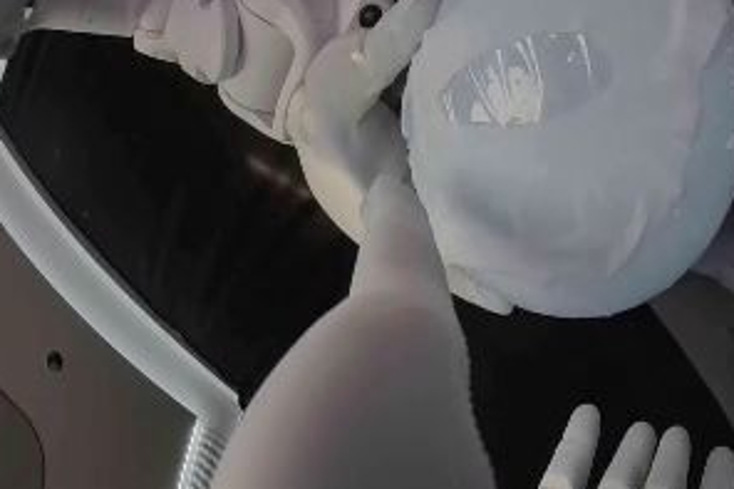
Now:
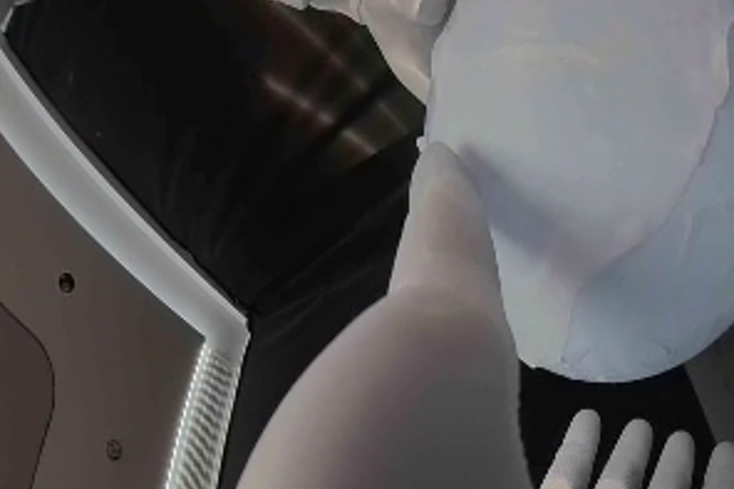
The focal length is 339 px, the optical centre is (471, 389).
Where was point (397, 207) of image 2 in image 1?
hidden
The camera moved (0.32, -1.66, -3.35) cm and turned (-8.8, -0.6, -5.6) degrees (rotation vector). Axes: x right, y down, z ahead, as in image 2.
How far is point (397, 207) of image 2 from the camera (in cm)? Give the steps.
Match in image 1: hidden, so can't triangulate
Depth: about 112.9 cm
